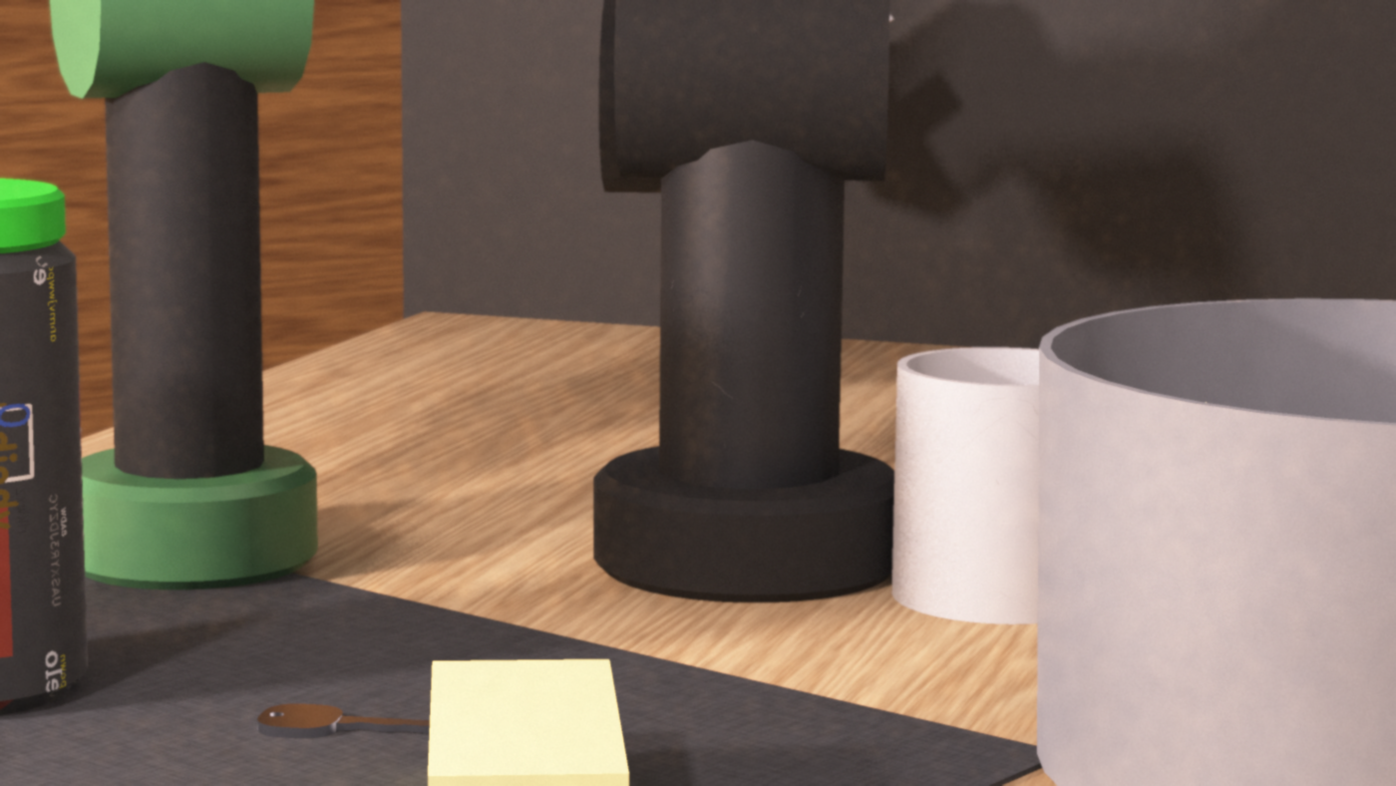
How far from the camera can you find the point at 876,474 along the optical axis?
1.038m

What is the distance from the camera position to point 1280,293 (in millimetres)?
1448

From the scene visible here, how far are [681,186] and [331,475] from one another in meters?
0.254

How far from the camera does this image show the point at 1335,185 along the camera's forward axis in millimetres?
1431

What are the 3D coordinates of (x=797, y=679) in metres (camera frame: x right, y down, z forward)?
(0.030, 0.087, 0.912)

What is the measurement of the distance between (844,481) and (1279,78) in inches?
19.58

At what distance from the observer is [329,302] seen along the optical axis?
484.0cm

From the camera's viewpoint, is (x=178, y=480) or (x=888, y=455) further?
(x=888, y=455)

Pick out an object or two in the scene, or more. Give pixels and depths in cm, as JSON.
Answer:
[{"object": "block", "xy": [524, 724], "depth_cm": 75.3}]

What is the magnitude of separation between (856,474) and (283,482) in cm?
19.7

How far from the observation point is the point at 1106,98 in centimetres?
145.8

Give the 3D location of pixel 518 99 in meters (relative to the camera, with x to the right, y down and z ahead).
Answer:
(-0.094, -0.153, 1.555)

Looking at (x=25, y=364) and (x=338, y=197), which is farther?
(x=338, y=197)

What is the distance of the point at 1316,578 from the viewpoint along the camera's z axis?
28.61 inches

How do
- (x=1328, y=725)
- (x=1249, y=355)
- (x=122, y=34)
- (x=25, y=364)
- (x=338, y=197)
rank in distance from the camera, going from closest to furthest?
1. (x=1328, y=725)
2. (x=25, y=364)
3. (x=1249, y=355)
4. (x=122, y=34)
5. (x=338, y=197)

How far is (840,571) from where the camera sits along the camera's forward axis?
1.005 m

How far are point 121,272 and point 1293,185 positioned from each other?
64.8cm

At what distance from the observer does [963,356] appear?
3.382 ft
